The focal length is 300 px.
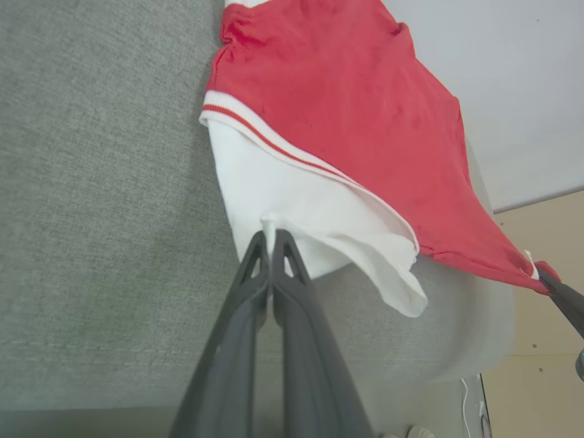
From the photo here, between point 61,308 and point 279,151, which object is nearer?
point 61,308

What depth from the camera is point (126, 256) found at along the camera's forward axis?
117 mm

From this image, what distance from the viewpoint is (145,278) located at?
0.396 ft

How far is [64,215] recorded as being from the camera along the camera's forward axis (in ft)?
0.341

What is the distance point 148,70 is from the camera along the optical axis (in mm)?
145

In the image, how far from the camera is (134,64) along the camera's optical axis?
14.0 centimetres

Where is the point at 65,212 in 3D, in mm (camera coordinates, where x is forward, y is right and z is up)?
(104, -86, 3)

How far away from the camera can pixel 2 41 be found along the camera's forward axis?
9.7 centimetres

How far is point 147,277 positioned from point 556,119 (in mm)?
1150

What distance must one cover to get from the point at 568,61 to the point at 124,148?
0.984m

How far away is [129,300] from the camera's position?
0.377ft

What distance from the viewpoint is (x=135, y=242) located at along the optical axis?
0.121 metres

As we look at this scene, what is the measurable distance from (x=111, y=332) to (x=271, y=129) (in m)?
0.136

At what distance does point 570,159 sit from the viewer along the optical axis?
1037mm

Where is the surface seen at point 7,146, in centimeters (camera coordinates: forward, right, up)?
(9.4, -10.0, 2.6)

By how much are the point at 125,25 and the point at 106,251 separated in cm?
11.2

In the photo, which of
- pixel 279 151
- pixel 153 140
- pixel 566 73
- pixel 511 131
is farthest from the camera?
pixel 511 131

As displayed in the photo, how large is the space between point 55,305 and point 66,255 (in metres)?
0.019

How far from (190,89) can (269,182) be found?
6.6cm

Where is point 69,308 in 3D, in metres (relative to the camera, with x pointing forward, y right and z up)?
(0.100, -0.083, -0.033)

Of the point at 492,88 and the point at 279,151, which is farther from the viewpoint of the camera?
the point at 492,88

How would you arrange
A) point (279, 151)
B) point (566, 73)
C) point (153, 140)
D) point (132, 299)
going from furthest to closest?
point (566, 73), point (279, 151), point (153, 140), point (132, 299)

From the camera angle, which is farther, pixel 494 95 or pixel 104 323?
pixel 494 95
